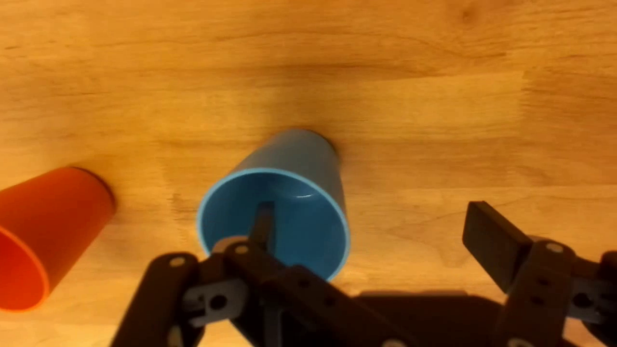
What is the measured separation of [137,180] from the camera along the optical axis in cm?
27.6

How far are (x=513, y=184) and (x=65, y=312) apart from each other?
42.8 cm

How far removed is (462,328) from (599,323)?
64 millimetres

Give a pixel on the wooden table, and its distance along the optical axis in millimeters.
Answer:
[409,121], 228 millimeters

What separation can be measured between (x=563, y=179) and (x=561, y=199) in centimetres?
1.6

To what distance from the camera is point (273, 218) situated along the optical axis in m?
0.140

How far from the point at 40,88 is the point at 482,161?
0.312 metres

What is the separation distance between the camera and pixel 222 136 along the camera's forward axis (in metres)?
0.249

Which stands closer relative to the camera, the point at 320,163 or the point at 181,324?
the point at 181,324

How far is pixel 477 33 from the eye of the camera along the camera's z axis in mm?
203

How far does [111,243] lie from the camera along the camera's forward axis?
1.017 ft

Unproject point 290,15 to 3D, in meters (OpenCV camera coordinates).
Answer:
(-0.011, -0.096, 0.212)

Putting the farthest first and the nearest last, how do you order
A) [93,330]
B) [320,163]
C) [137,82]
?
1. [93,330]
2. [137,82]
3. [320,163]

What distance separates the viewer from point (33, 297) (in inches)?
9.22

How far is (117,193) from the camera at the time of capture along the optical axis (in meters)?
0.285

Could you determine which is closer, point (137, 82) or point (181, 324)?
point (181, 324)

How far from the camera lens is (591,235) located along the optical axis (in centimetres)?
24.7

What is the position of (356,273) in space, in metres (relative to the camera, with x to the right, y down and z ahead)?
(0.039, 0.081, 0.289)
